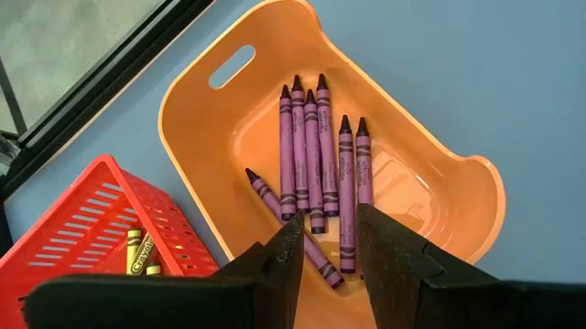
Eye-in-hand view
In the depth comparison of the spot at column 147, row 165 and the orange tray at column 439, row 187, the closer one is the orange tray at column 439, row 187.
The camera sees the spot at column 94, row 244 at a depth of eight inches.
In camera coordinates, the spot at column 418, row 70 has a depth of seven inches.
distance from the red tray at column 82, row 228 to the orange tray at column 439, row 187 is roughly nine inches
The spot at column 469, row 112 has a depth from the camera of seven inches.
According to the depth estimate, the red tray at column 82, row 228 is eight inches from the camera.
